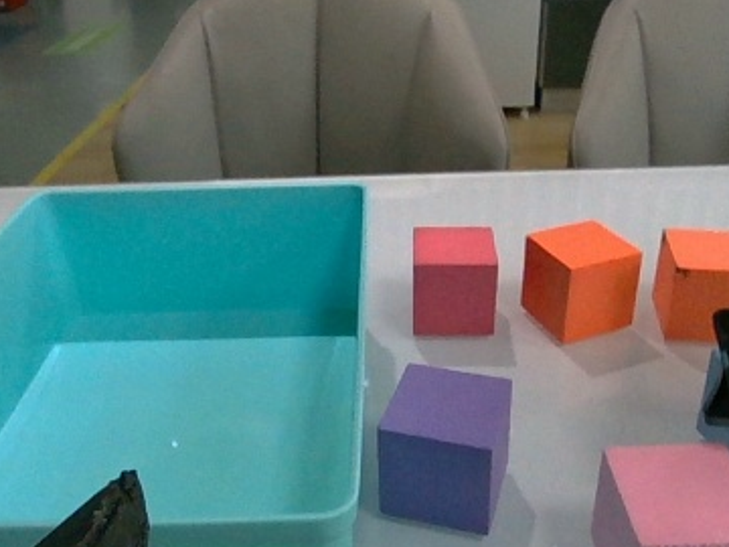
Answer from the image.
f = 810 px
Prompt: Give me the range from the camera to the spot at pixel <3, 296>. Tell me briefly.
Response: That's 20.5 inches.

Prompt: What's the camera's distance to the spot at pixel <359, 402>? Tell me briefly.
Response: Maybe 13.7 inches.

Prompt: How far back from the lens is the spot at pixel <444, 383>? Tell me briefly.
Response: That's 17.0 inches.

Prompt: How far apart, point to point, are the spot at pixel <359, 402> and the spot at pixel <649, 65>? Tell me briefly.
Response: 31.8 inches or so.

Prompt: Under 8 inches from the camera, the spot at pixel <276, 487>? (Y/N)
Response: N

Prompt: What's the distance from my viewpoint to the spot at pixel <264, 306>? Tell me briefly.
Response: 24.0 inches from the camera.

Prompt: Depth reading at the spot at pixel <15, 304>? Tell me briefly.
Response: It's roughly 21.0 inches from the lens.

Prompt: How far off is the spot at pixel <649, 65> from whoever took this picture? Tell me briefly.
Response: 39.5 inches or so.

